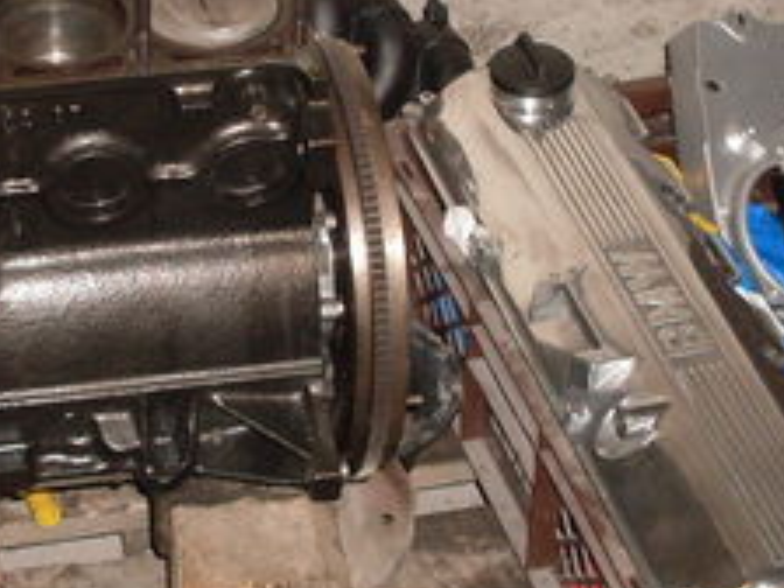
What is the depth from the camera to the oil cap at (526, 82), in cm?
187.0
